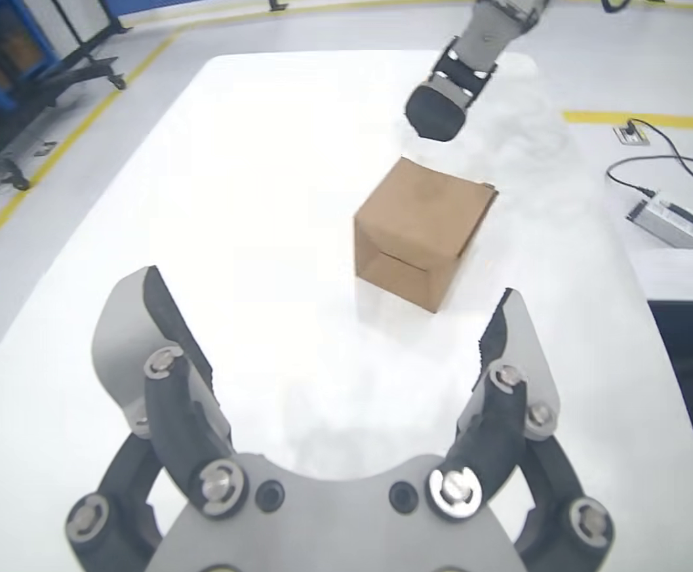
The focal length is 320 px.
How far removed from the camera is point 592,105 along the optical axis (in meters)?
1.372

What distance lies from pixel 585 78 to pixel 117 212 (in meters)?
2.104

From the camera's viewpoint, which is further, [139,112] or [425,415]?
[139,112]

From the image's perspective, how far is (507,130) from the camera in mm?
405

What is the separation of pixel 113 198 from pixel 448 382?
43.4 centimetres

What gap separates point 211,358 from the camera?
0.256m

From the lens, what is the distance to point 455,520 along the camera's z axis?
54mm

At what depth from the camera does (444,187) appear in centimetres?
23.9

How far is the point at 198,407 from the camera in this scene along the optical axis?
79 mm

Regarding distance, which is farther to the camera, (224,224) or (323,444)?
(224,224)

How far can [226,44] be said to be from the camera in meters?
2.128

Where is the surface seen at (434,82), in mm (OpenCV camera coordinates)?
(81, -185, 277)

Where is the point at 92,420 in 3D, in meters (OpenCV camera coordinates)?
(-0.196, 0.104, 0.232)

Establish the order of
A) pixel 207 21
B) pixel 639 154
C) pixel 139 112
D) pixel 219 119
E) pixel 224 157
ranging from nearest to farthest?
pixel 224 157
pixel 219 119
pixel 639 154
pixel 139 112
pixel 207 21

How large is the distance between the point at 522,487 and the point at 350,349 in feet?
0.480

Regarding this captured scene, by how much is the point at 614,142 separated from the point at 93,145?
2.511m

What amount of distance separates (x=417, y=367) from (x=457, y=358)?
33mm

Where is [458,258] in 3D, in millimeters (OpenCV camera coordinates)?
(77, -19, 216)

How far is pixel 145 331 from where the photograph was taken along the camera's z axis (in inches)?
3.20

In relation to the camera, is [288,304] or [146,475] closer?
[146,475]

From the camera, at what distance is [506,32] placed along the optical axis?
0.235 metres

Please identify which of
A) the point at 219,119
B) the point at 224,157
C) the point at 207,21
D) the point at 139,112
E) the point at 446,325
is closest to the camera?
the point at 446,325

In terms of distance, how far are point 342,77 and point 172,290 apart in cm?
43.1
